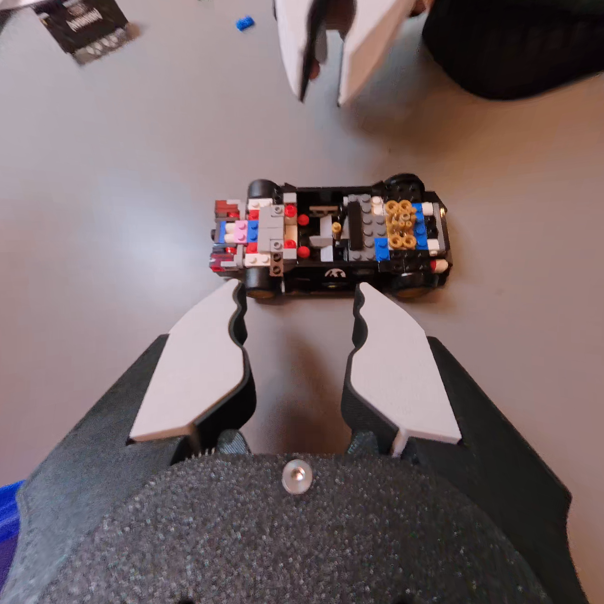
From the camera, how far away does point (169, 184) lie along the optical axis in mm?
202

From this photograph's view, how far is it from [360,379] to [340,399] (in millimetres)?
92

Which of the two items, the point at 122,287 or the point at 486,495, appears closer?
the point at 486,495

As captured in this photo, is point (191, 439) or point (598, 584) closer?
point (191, 439)

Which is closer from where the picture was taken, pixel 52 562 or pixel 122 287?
pixel 52 562

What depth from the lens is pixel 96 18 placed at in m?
0.228

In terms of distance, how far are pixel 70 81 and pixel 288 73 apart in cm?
23.7

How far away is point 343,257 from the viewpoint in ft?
0.538

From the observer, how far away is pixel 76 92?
230mm

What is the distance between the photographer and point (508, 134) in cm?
20.5

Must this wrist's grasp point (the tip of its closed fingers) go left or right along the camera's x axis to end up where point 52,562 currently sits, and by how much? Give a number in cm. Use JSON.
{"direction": "left", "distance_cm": 4.0}

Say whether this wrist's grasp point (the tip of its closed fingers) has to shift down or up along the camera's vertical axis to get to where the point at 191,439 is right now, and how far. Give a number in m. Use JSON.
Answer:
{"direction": "down", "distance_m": 0.042}

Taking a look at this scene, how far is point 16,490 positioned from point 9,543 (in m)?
0.113

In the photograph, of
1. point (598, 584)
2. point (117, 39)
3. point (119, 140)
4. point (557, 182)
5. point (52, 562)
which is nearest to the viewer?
point (52, 562)

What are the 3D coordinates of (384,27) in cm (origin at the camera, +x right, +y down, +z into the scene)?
(4.0, -13.5, 12.4)

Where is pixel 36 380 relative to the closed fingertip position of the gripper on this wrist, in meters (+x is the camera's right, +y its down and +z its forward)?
(-0.171, 0.060, 0.021)

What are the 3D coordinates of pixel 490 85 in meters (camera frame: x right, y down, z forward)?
(0.155, -0.178, 0.208)

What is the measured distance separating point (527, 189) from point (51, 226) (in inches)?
14.31

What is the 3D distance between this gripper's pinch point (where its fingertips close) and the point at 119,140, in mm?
212

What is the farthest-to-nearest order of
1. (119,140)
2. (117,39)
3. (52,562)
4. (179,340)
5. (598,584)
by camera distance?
(117,39)
(119,140)
(598,584)
(179,340)
(52,562)

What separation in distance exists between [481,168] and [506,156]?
0.077ft

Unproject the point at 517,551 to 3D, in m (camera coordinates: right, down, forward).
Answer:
(0.037, 0.042, 0.043)

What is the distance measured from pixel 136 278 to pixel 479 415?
8.14 inches

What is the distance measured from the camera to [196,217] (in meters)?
0.194

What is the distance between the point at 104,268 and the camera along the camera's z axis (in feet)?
0.604

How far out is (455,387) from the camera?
0.237 ft

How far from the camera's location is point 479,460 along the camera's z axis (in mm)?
56
